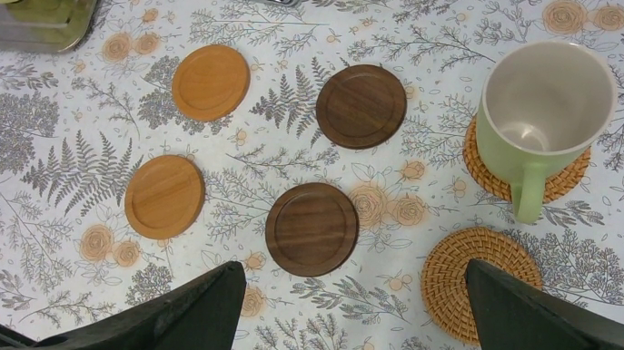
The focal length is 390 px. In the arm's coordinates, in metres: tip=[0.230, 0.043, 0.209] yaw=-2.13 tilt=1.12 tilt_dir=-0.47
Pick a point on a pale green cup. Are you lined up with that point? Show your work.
Pale green cup: at (547, 107)
Going straight down, the gripper lands at: (401, 294)
Error right in the picture ≈ 0.124 m
Error up in the picture ≈ 0.140 m
Picture right, in the arm's axes = (cos(yaw), sin(yaw)) = (cos(-2.13), sin(-2.13)) = (-0.531, -0.848)
Picture up, in the arm's axes = (-sin(yaw), cos(yaw)) = (0.848, -0.531)
Move = error right × picture right + error up × picture up = 0.124 × (-0.531, -0.848) + 0.140 × (0.848, -0.531) = (0.053, -0.179) m
Goal = tip + move = (0.230, 0.043) + (0.053, -0.179) = (0.283, -0.136) m
Distance to move = √(0.053² + (-0.179)²) = 0.187 m
Lined up (within 0.02 m)? 0.187 ≥ 0.02, so no
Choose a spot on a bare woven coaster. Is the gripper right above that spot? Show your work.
Bare woven coaster: at (470, 243)
Going straight down, the gripper lands at: (401, 294)
Error right in the picture ≈ 0.061 m
Error up in the picture ≈ 0.042 m
Picture right, in the arm's axes = (cos(yaw), sin(yaw)) = (cos(-2.13), sin(-2.13)) = (-0.531, -0.848)
Picture up, in the arm's axes = (-sin(yaw), cos(yaw)) = (0.848, -0.531)
Move = error right × picture right + error up × picture up = 0.061 × (-0.531, -0.848) + 0.042 × (0.848, -0.531) = (0.003, -0.074) m
Goal = tip + move = (0.230, 0.043) + (0.003, -0.074) = (0.233, -0.031) m
Distance to move = √(0.003² + (-0.074)²) = 0.074 m
Lined up (within 0.02 m)? 0.074 ≥ 0.02, so no
